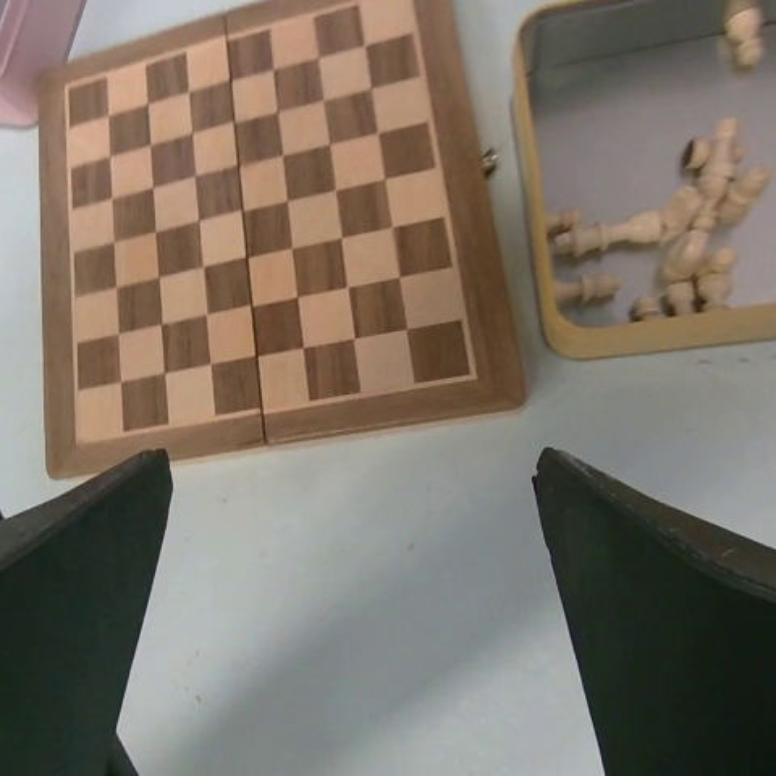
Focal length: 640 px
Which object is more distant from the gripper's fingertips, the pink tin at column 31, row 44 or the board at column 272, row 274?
pink tin
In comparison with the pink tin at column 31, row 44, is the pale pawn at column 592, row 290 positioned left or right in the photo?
right
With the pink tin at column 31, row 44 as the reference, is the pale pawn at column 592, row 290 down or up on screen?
down
